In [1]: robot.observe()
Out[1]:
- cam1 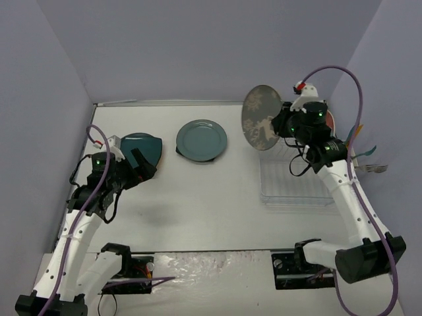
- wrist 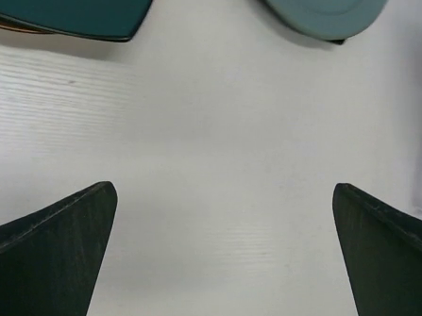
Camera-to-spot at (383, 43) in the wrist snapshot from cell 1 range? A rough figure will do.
46 cm

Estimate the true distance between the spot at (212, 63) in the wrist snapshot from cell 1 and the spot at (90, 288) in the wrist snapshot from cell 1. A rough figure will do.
26 cm

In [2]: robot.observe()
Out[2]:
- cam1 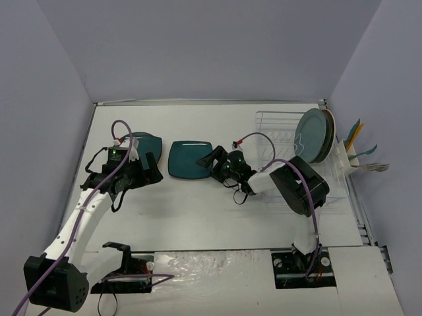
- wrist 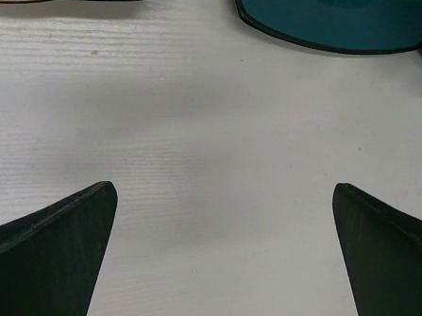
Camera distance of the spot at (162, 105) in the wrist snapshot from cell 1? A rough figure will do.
33 cm

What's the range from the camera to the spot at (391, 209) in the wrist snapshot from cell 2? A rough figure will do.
11 cm

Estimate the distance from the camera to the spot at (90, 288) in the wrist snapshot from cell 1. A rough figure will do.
13 cm

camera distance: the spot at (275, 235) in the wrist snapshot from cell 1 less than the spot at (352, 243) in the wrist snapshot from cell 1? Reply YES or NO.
NO

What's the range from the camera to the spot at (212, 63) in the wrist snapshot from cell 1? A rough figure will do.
35 cm

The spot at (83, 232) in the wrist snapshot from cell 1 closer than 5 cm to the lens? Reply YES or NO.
NO

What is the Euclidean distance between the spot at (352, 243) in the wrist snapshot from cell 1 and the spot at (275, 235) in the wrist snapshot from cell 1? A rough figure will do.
28 cm

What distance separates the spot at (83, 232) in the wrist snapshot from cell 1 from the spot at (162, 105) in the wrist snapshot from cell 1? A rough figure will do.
22 cm

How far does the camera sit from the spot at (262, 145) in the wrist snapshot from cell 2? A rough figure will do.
29 cm

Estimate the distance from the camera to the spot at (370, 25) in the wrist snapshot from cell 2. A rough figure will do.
27 cm

